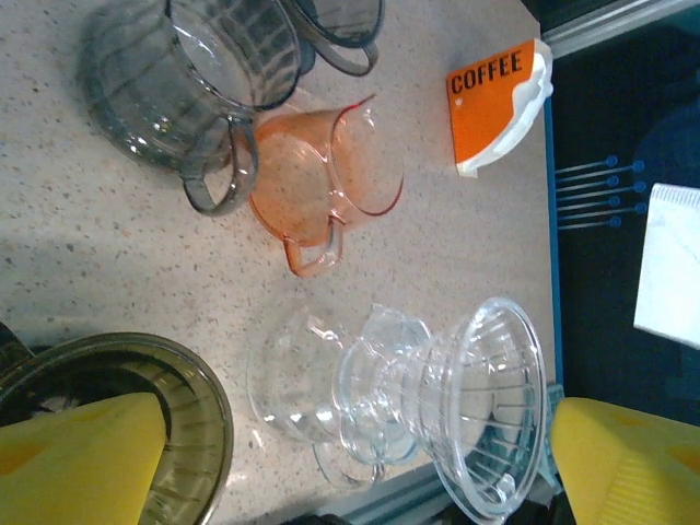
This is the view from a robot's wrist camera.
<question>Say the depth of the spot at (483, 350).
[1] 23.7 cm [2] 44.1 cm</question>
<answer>1</answer>
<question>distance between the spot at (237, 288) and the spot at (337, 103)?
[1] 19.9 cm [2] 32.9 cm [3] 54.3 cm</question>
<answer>1</answer>
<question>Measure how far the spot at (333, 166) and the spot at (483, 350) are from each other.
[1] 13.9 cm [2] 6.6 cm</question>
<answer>1</answer>
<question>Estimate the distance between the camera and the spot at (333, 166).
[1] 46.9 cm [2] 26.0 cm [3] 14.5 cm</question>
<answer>2</answer>
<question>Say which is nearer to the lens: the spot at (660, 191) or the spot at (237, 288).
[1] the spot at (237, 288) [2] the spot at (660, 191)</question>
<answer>2</answer>
